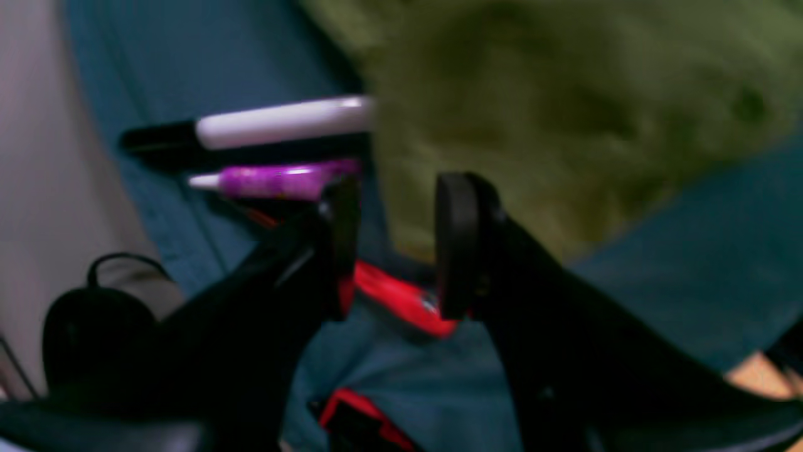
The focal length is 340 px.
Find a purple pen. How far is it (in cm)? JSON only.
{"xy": [276, 179], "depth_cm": 17.1}
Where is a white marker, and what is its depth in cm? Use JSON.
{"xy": [281, 123], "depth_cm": 16.6}
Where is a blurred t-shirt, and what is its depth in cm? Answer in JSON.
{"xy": [564, 95], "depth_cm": 12.8}
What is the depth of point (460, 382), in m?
0.195
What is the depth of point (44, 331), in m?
0.187
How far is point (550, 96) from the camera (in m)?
0.129
